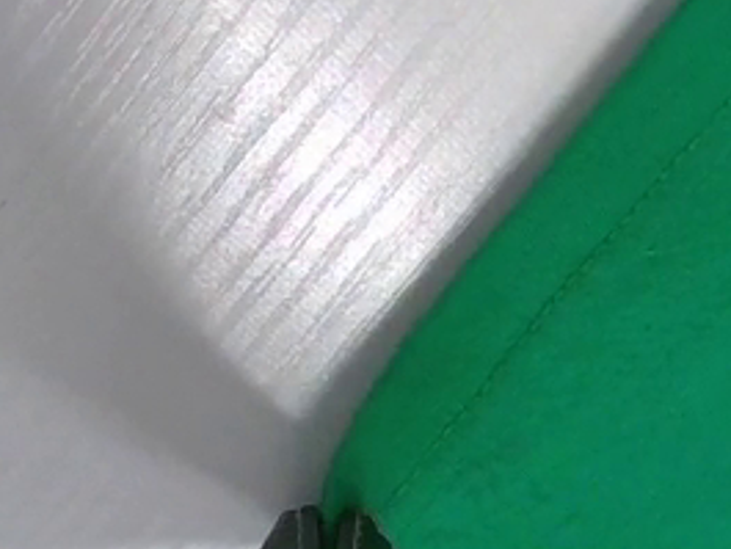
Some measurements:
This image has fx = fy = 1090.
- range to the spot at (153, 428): 13.5 cm
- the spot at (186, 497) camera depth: 13.9 cm
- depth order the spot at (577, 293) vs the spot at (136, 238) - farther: the spot at (577, 293)
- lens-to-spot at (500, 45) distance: 13.3 cm
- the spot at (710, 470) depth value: 16.4 cm
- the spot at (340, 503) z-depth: 14.5 cm
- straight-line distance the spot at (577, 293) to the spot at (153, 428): 5.9 cm
